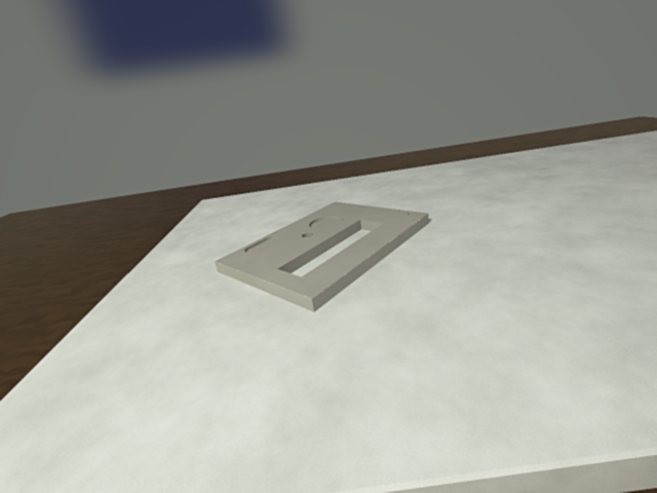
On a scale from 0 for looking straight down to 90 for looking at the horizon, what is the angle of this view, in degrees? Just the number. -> 66
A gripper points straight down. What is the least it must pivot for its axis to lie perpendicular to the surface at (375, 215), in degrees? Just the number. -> 0
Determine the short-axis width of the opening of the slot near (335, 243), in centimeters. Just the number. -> 3
